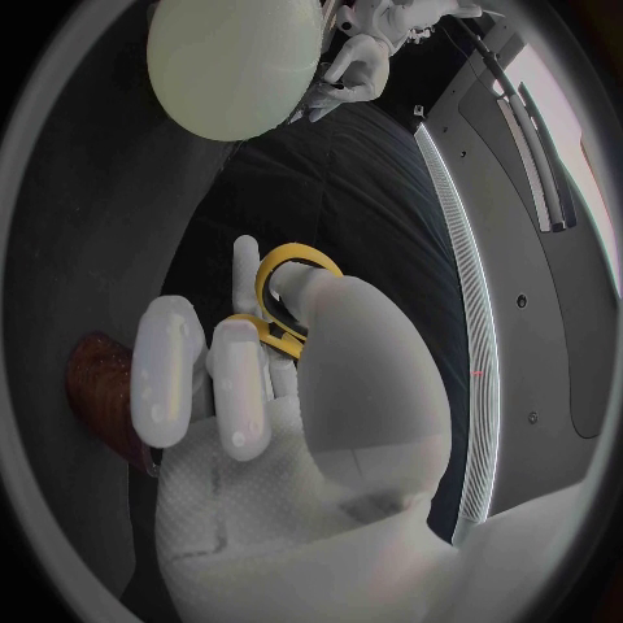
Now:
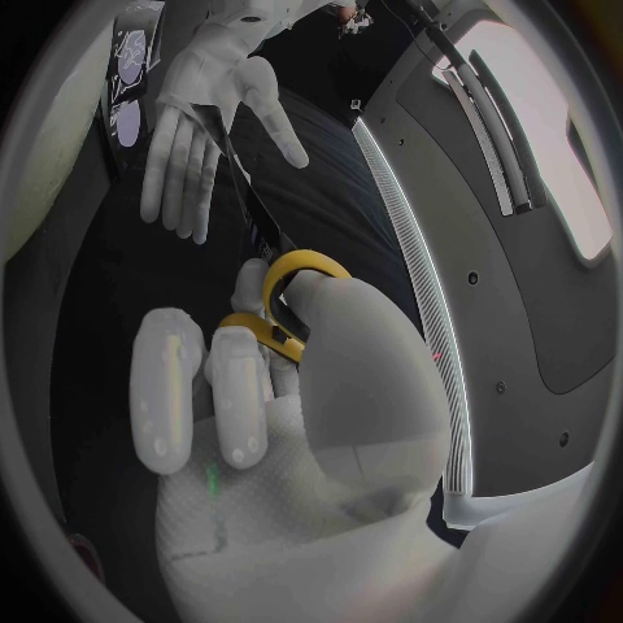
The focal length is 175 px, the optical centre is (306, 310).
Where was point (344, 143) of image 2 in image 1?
[407, 148]
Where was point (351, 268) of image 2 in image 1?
[408, 266]
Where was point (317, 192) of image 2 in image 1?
[382, 193]
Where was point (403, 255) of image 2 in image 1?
[457, 266]
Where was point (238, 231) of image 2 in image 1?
[314, 214]
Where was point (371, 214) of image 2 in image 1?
[430, 222]
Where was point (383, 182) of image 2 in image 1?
[443, 192]
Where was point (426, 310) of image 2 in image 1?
[473, 325]
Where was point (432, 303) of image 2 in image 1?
[480, 319]
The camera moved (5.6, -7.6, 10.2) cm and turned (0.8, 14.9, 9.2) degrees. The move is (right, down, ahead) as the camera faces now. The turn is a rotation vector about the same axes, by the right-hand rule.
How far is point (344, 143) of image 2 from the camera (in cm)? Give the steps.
Match in image 1: (407, 148)
Lens distortion: too large to triangulate
Estimated depth ≈ 165.5 cm
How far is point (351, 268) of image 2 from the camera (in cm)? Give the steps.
Match in image 1: (408, 266)
Lens distortion: too large to triangulate
Estimated depth ≈ 93.0 cm
